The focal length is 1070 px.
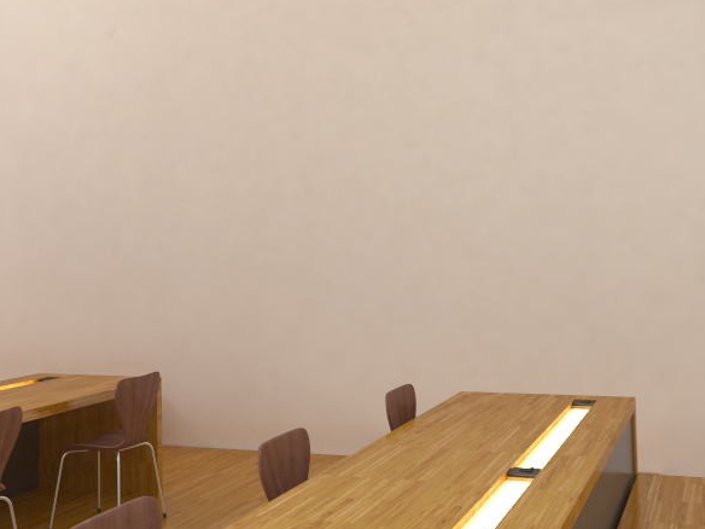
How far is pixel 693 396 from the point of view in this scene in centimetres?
594

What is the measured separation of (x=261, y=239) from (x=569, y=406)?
9.25ft

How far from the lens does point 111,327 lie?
7126 millimetres

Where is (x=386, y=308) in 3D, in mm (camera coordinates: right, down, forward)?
(206, 263, 6499)

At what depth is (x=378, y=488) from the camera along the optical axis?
2.99 meters

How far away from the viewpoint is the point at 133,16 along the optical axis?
703 centimetres

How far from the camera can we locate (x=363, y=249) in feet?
21.5

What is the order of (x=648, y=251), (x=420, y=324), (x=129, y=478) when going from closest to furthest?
(x=129, y=478) → (x=648, y=251) → (x=420, y=324)

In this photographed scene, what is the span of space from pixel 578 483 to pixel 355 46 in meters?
4.04

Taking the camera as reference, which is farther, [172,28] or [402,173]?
[172,28]

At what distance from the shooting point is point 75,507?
17.6 feet

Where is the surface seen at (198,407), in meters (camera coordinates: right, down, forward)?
(-0.99, 0.92, 6.93)

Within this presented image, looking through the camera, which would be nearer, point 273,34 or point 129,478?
point 129,478

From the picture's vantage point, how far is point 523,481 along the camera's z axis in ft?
10.4

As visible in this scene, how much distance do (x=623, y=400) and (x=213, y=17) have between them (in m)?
3.73

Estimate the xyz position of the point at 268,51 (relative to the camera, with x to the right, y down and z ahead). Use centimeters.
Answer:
(-53, -135, 672)

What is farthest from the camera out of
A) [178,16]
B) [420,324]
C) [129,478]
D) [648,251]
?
[178,16]

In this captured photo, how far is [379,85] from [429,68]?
12.7 inches

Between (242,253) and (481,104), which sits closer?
(481,104)

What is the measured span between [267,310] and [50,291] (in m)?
1.62

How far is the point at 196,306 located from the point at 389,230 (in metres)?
1.39

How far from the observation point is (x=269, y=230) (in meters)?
6.74

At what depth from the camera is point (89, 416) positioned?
5.69 meters
